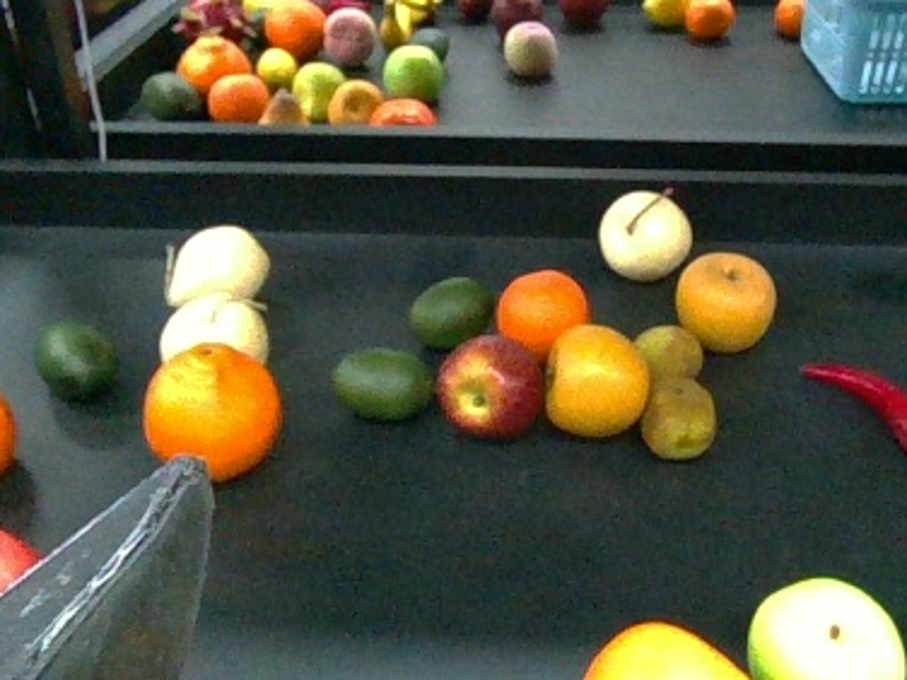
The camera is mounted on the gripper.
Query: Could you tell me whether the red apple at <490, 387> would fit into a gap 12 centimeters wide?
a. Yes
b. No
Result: a.
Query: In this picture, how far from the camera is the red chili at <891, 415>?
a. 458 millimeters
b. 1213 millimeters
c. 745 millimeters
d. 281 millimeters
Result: c.
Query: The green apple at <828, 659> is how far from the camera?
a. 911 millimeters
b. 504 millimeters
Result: b.
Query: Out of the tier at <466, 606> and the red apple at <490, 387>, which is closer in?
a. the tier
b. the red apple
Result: a.
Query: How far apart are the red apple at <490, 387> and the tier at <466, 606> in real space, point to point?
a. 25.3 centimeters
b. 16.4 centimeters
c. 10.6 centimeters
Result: b.
